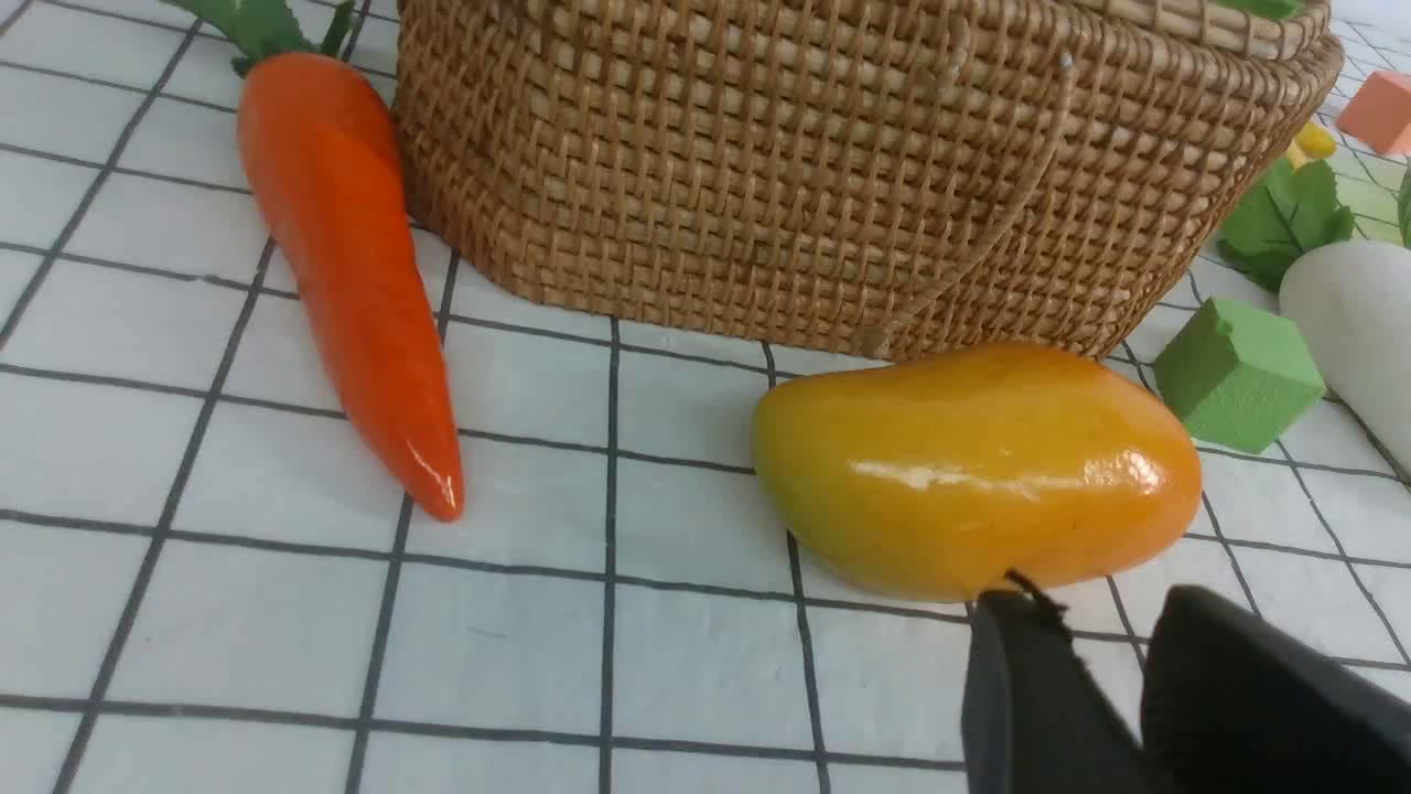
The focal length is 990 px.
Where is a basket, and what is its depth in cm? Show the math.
Location: (838, 165)
Endpoints: (407, 180), (1252, 180)
Span in pixels = 1252 − 407 = 845 px
Physical span ≈ 24.5 cm
Distance from the camera = focal length × physical span / span in pixels = 990 × 24.5 / 845 = 28.7 cm
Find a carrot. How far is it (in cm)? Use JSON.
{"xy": [353, 286], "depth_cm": 26.1}
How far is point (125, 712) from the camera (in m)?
0.192
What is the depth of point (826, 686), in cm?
24.2
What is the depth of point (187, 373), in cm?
25.3
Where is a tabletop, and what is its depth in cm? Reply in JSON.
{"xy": [165, 441], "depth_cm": 23.7}
